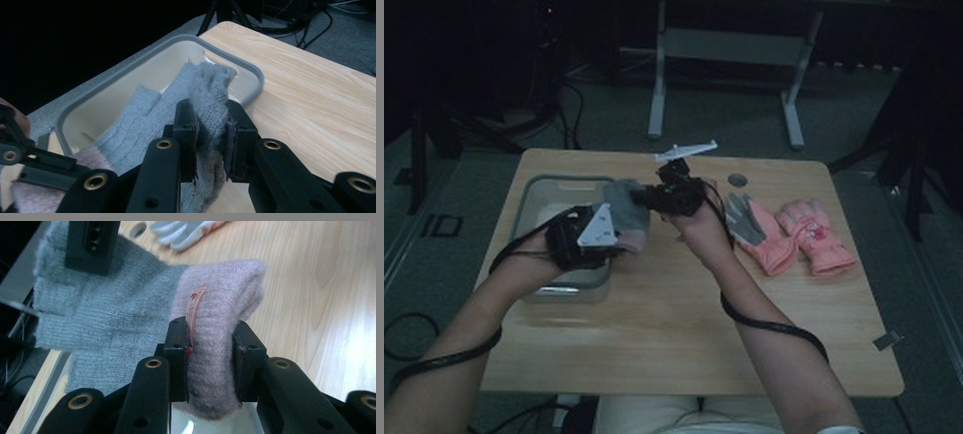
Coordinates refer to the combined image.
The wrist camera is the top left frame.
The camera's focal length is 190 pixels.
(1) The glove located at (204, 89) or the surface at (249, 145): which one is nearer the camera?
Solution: surface at (249, 145)
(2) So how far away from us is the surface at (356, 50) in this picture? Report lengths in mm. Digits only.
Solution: 1147
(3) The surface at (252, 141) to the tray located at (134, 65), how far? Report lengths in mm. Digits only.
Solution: 293
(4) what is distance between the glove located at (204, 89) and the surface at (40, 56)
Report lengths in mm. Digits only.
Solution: 1328
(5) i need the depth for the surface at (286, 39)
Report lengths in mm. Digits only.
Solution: 1330
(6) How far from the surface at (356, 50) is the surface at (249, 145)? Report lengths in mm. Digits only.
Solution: 1502
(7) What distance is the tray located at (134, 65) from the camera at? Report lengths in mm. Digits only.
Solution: 330
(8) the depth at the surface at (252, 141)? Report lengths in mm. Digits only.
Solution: 74
